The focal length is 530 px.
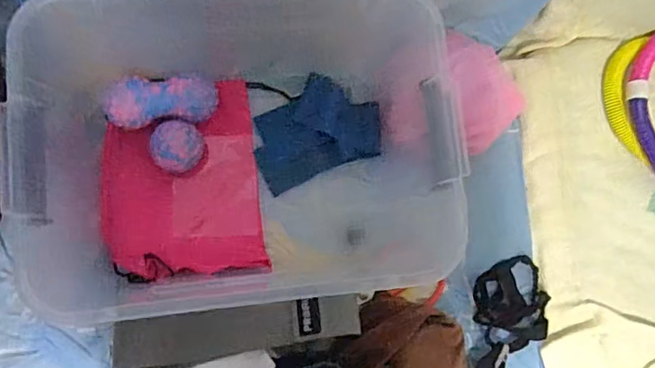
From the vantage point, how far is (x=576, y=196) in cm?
83.6

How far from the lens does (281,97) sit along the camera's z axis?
0.775 m

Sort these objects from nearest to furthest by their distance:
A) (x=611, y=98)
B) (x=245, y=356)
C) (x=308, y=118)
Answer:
1. (x=245, y=356)
2. (x=308, y=118)
3. (x=611, y=98)

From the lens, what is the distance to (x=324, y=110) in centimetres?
77.0

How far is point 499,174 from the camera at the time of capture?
813mm

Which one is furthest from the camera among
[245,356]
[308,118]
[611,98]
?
[611,98]

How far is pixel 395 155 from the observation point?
72.6 centimetres

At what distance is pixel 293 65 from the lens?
75.2 cm

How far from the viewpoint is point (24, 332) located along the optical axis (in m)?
0.704

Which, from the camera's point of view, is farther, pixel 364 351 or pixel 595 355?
pixel 595 355

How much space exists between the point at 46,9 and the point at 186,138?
0.721ft

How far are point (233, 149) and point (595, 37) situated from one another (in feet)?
1.997

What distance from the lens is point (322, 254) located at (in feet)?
2.462

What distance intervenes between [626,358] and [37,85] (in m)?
0.885

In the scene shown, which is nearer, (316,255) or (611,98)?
(316,255)

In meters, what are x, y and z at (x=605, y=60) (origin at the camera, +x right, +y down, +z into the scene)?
(0.453, -0.202, 0.864)

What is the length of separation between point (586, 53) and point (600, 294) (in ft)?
1.258

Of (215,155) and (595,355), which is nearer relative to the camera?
(215,155)

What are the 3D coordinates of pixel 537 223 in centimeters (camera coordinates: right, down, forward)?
(33.0, 6.2, 83.5)

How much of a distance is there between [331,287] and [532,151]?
39.3 centimetres

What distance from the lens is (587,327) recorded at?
820 mm

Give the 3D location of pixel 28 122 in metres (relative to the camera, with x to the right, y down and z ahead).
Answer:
(-0.301, -0.062, 0.534)

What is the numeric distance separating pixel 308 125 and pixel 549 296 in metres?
0.455
